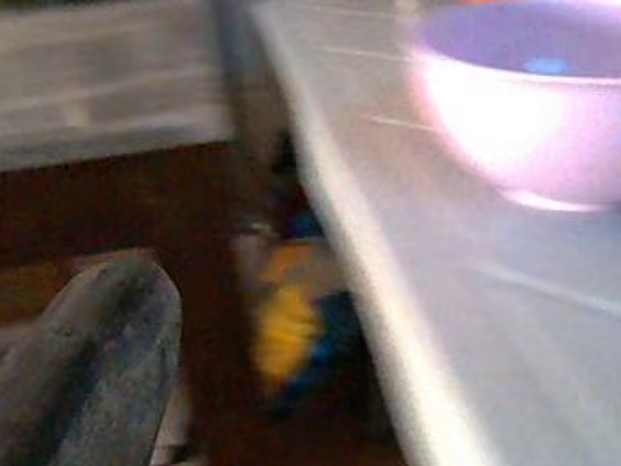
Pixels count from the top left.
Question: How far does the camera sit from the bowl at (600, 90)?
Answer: 207 millimeters

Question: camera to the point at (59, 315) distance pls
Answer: 82 millimeters

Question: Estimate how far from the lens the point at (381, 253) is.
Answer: 266 millimeters

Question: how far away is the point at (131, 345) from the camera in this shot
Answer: 82 millimeters

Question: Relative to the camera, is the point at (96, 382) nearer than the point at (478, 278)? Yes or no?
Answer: yes

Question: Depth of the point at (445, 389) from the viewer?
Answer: 197 millimeters

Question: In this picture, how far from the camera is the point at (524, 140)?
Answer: 234 millimeters

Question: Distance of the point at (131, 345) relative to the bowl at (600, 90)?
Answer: 174 millimeters

